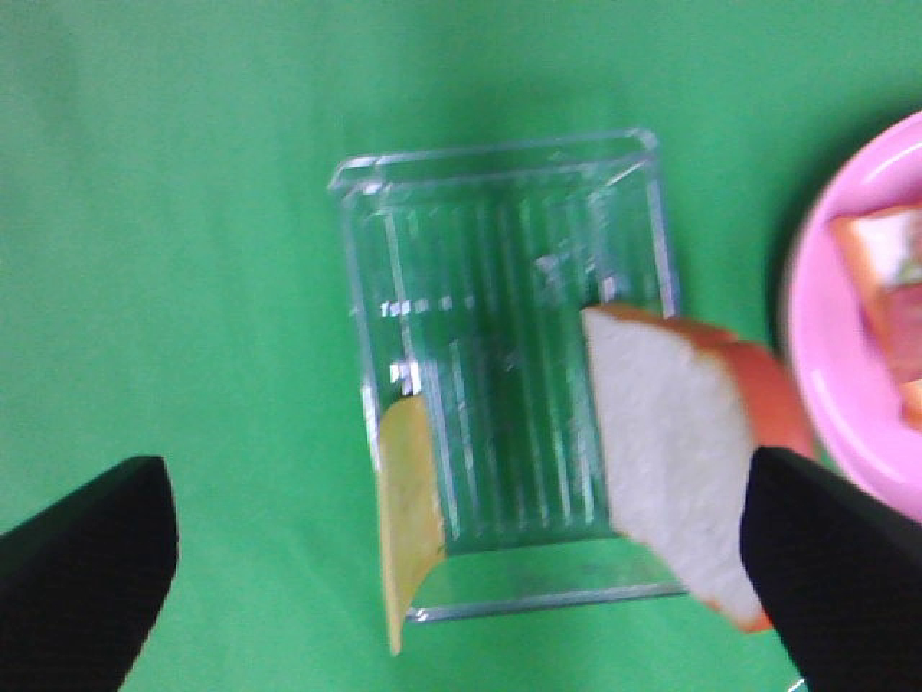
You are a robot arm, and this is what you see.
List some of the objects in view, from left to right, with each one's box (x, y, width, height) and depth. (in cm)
1. clear plastic tray: [330, 130, 349, 491], 33.7 cm
2. bread slice: [582, 304, 231, 326], 24.8 cm
3. pink plate: [785, 111, 137, 409], 34.0 cm
4. bread slice: [830, 205, 92, 225], 32.0 cm

